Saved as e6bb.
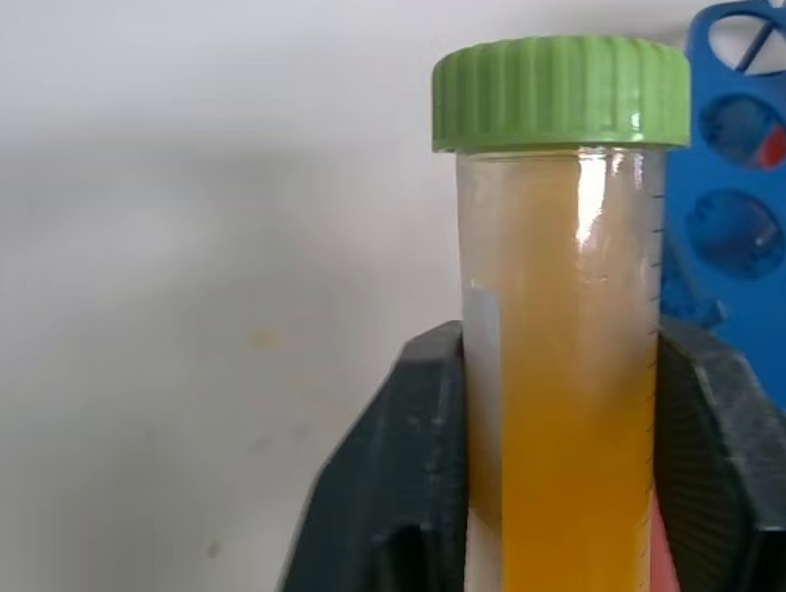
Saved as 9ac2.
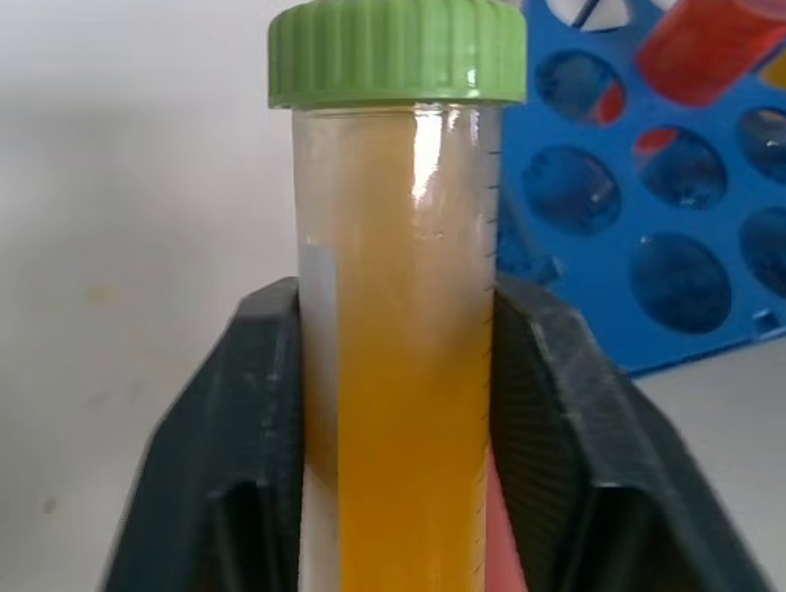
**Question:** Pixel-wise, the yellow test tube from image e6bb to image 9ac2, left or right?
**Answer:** left

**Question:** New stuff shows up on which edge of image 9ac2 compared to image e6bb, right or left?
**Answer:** right

